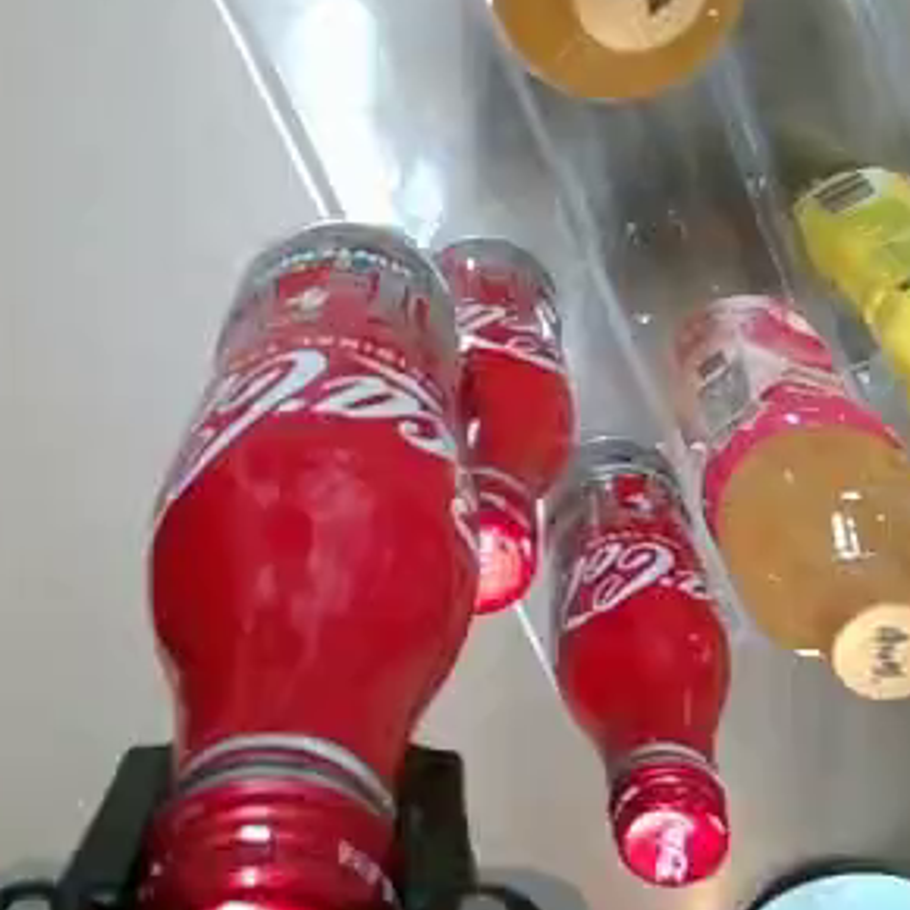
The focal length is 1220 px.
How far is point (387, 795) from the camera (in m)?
0.136
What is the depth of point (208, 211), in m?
0.590
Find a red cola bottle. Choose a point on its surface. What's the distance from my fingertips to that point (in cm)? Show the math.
Where the fingertips would meet: at (295, 811), depth ≈ 15.6 cm
Red cola bottle: at (315, 506), depth ≈ 17.1 cm
Forward = object depth - fingertip depth = 17.1 - 15.6 = 1.5 cm
Right of the fingertips ≈ 0.2 cm
Down from the fingertips ≈ -3.8 cm
Straight-line distance = sqrt(forward^2 + right^2 + down^2) = sqrt(1.5^2 + 0.2^2 + (-3.8)^2) = 4.1 cm
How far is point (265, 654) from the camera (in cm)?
15.3
